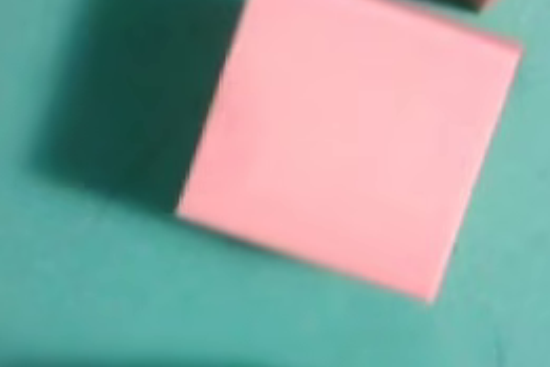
Let's figure out how wide the pink cube seen at (359, 102) is. Use cm. Just the number.
3.0
distance from camera to the pink cube seen at (359, 102), in cm? Just the number.
11.3
